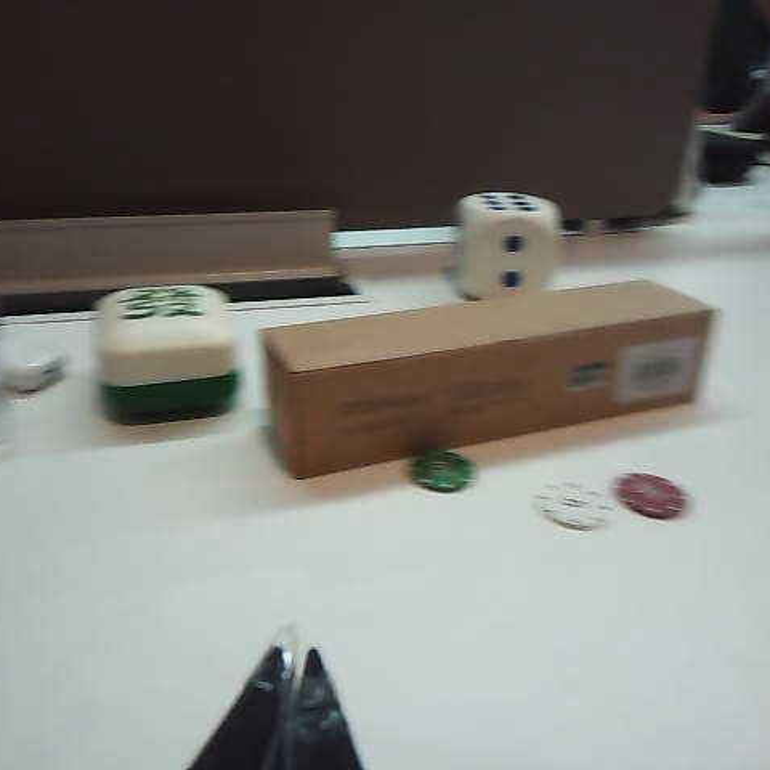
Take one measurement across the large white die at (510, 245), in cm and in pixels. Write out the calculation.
True span ≈ 8.6 cm
Edge pixels: (458, 244), (559, 246)
Apparent span = √((559 - 458)² + (246 - 244)²) = 101 px
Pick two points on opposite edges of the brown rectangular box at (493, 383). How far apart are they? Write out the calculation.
True span ≈ 8.7 cm
Edge pixels: (483, 302), (501, 437)
Apparent span = √((501 - 483)² + (437 - 302)²) = 136 px
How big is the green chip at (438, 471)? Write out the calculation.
True span ≈ 3.6 cm
Edge pixels: (411, 471), (474, 471)
Apparent span = 474 - 411 = 63 px
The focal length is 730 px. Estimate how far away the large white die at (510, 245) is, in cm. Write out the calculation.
Distance = focal length × true span / apparent span = 730 × 8.6 / 101 = 62.2 cm
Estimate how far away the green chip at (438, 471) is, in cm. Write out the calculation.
Distance = focal length × true span / apparent span = 730 × 3.6 / 63 = 41.7 cm
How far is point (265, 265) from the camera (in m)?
0.712
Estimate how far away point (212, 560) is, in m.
0.349
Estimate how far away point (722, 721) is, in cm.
27.8
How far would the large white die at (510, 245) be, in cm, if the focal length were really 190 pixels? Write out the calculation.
Distance = focal length × true span / apparent span = 190 × 8.6 / 101 = 16.2 cm
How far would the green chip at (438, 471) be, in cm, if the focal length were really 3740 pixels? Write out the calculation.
Distance = focal length × true span / apparent span = 3740 × 3.6 / 63 = 213.7 cm
